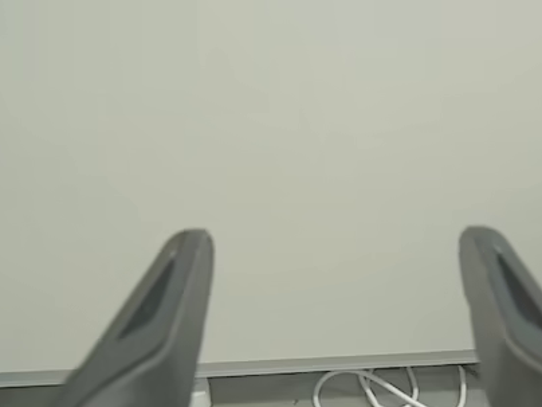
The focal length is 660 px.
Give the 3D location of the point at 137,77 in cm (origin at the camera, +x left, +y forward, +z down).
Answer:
(12.5, 65.4, -12.2)

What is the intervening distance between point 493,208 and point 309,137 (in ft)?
0.731

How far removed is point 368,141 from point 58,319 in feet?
1.320

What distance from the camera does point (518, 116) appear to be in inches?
26.15

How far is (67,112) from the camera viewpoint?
2.201 feet

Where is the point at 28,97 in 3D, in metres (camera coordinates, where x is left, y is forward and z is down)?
(0.229, 0.665, -0.102)

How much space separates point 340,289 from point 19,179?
0.360 meters

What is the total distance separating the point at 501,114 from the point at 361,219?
7.35 inches

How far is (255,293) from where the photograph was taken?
75.9cm

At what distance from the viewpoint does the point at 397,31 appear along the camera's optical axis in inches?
24.80

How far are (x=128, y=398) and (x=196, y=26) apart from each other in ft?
1.925

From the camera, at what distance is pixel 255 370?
2.632ft

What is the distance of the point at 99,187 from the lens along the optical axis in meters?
0.705

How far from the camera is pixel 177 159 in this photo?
69.0 cm

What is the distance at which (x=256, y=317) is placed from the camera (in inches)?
30.40

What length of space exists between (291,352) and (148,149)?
29.8 cm

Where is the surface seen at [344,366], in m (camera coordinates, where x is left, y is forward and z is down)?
(-0.092, 0.801, 0.199)

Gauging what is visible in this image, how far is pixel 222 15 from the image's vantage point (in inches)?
24.69
